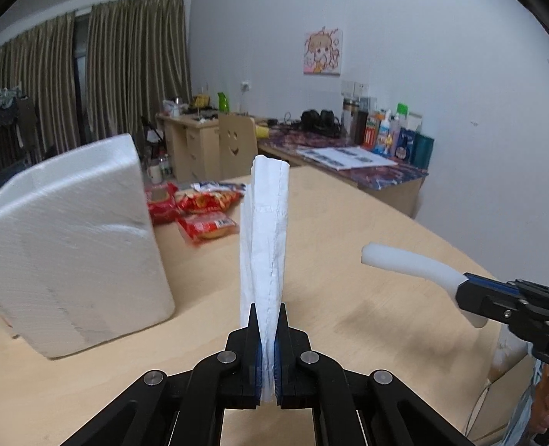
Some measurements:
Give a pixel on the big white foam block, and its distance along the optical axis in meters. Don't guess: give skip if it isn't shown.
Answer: (69, 243), 0.12 m
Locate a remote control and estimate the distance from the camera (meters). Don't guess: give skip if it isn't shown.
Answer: skip
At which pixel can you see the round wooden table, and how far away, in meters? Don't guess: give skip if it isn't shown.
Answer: (342, 289), 0.26 m
